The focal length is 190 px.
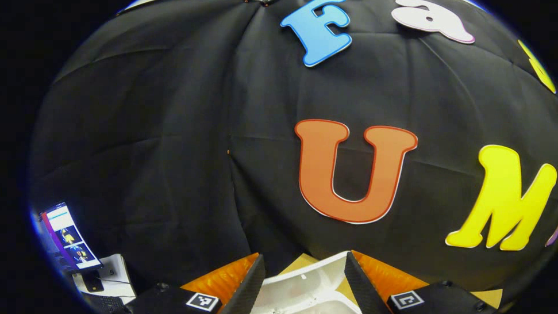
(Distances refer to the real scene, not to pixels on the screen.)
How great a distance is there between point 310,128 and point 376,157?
19.1 cm

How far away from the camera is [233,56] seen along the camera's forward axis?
616mm

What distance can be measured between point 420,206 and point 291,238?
1.505 ft

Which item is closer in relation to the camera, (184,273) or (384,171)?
(384,171)

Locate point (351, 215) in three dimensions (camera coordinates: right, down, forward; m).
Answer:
(0.183, 0.166, 0.416)

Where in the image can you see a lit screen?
[70,236]

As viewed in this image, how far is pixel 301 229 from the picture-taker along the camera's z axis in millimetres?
539

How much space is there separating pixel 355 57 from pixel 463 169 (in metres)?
0.391

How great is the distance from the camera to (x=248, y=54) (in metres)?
0.590

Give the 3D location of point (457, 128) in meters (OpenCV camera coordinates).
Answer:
(0.349, -0.083, 0.236)

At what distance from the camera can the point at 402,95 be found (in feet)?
1.033

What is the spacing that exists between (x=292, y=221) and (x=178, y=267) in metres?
0.608

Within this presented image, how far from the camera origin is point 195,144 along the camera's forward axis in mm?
598

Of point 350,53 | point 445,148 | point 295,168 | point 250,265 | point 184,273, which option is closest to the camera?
point 250,265

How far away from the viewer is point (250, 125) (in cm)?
59.6

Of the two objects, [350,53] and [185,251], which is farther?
[185,251]

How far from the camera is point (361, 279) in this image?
0.265 ft

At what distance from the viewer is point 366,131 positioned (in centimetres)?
38.0
